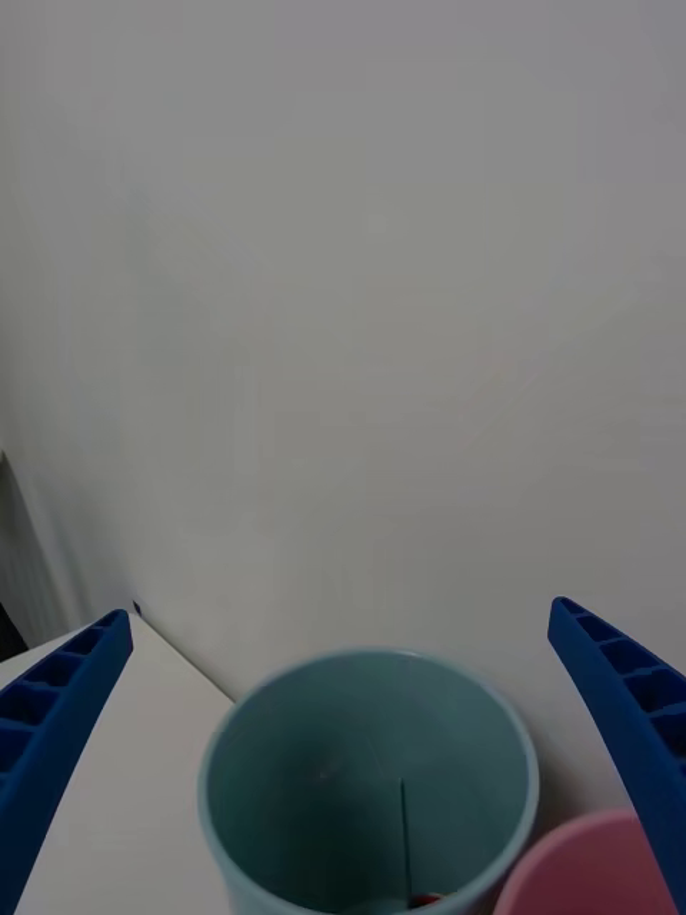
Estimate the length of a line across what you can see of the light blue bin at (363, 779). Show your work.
Actual size: about 16.1 cm
Edges: (199, 782), (539, 782)
Size in the image = 539 - 199 = 340 px
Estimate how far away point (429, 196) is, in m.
0.283
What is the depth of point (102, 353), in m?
0.694
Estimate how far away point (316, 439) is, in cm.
40.8
